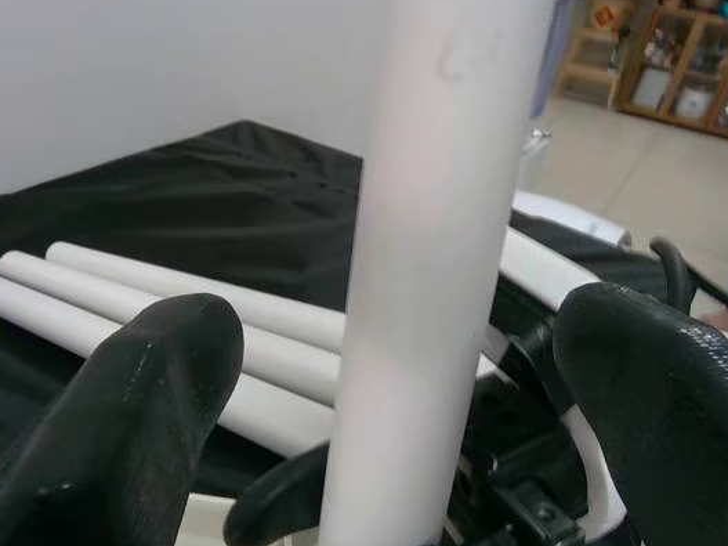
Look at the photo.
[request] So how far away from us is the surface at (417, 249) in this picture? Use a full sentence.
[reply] Seen from the camera, the surface at (417, 249) lies at a depth of 5 in.
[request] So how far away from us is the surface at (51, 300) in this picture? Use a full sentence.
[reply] Seen from the camera, the surface at (51, 300) lies at a depth of 17 in.
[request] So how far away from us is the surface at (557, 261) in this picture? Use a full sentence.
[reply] Seen from the camera, the surface at (557, 261) lies at a depth of 6 in.
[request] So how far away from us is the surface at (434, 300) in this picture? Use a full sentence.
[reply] Seen from the camera, the surface at (434, 300) lies at a depth of 5 in.
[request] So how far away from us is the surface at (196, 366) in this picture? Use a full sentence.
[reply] Seen from the camera, the surface at (196, 366) lies at a depth of 3 in.
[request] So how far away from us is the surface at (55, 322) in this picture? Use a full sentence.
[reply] Seen from the camera, the surface at (55, 322) lies at a depth of 16 in.
